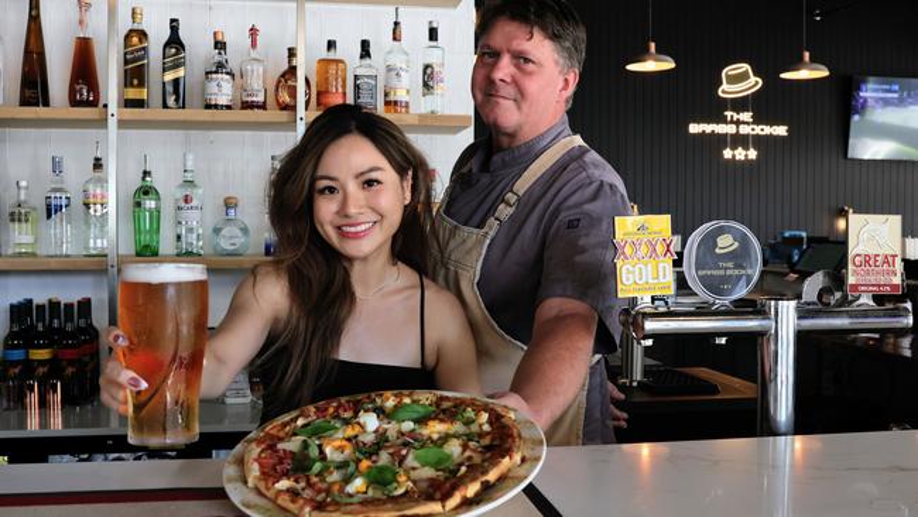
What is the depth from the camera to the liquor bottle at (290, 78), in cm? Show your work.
Edge pixels: (292, 46), (292, 111)
Physical size across the line of sight: about 21.4 cm
Apparent size = 111 - 46 = 65 px
Focal length: about 850 px
Distance = focal length * physical size / apparent size = 850 * 21.4 / 65 = 279.8 cm
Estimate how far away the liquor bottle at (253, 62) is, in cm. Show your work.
Edge pixels: (253, 24), (253, 110)
Physical size across the line of sight: about 28.3 cm
Apparent size = 110 - 24 = 86 px
Distance = focal length * physical size / apparent size = 850 * 28.3 / 86 = 279.7 cm
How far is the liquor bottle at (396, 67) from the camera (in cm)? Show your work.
Edge pixels: (397, 7), (396, 113)
Physical size across the line of sight: about 35.1 cm
Apparent size = sqrt((397 - 396)^2 + (113 - 7)^2) = 106 px
Distance = focal length * physical size / apparent size = 850 * 35.1 / 106 = 281.5 cm
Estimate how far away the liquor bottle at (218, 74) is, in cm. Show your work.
Edge pixels: (221, 30), (217, 110)
Physical size across the line of sight: about 25.7 cm
Apparent size = sqrt((221 - 217)^2 + (110 - 30)^2) = 80 px
Distance = focal length * physical size / apparent size = 850 * 25.7 / 80 = 273.1 cm
